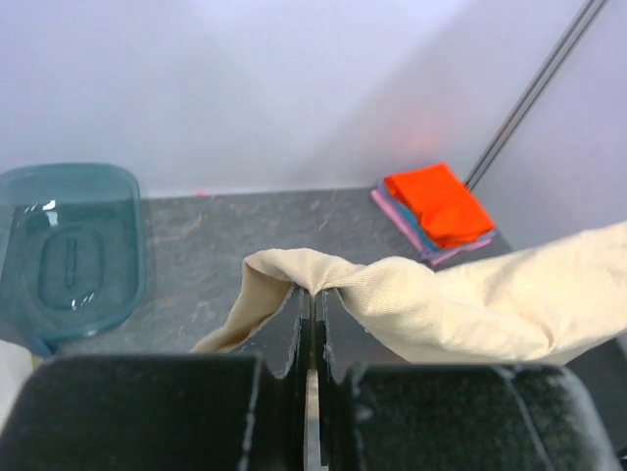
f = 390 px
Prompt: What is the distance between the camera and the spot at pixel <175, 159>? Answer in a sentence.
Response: From the viewpoint of this photo, the spot at pixel <175, 159> is 790 millimetres away.

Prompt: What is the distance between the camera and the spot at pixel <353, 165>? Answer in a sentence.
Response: From the viewpoint of this photo, the spot at pixel <353, 165> is 965 millimetres away.

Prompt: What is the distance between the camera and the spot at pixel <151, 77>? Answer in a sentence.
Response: From the viewpoint of this photo, the spot at pixel <151, 77> is 651 millimetres away.

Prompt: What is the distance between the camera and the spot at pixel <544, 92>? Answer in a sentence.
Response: From the viewpoint of this photo, the spot at pixel <544, 92> is 929 millimetres away.

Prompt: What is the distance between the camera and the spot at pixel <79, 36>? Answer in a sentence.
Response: From the viewpoint of this photo, the spot at pixel <79, 36> is 574 millimetres away.

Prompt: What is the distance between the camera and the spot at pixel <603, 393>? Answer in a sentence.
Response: From the viewpoint of this photo, the spot at pixel <603, 393> is 729 millimetres away.

